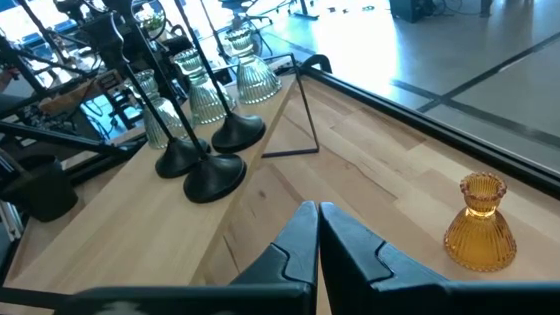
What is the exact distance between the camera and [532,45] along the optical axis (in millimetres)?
2254

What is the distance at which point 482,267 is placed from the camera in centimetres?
31.9

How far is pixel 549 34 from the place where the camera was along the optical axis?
2306 mm

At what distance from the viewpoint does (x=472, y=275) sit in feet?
1.05

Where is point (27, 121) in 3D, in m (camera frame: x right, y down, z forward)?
(-1.213, -0.172, 1.612)

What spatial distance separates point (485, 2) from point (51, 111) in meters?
3.41

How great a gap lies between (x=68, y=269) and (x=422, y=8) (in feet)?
12.14

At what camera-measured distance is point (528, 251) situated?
32.1 centimetres

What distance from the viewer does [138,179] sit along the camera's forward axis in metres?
0.39

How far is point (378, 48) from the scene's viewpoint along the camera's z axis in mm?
3050

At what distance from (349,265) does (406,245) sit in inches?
13.39

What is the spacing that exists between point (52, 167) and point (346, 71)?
8.398 feet

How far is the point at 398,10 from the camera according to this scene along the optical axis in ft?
11.16

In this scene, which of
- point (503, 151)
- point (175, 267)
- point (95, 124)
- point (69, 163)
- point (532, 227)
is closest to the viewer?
point (175, 267)

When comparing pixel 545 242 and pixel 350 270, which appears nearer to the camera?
pixel 350 270

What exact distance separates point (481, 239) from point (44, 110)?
1.77 meters

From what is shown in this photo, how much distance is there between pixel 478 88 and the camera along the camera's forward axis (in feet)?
6.72

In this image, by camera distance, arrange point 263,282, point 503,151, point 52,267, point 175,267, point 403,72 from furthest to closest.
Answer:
point 403,72
point 503,151
point 52,267
point 175,267
point 263,282

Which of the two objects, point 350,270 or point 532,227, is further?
point 532,227

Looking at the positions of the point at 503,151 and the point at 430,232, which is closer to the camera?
the point at 430,232

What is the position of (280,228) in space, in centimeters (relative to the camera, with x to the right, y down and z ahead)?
(0.1, 10.1, 46.1)

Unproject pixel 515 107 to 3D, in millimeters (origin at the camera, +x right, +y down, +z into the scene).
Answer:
(1343, -285, 1797)

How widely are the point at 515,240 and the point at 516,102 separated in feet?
6.27
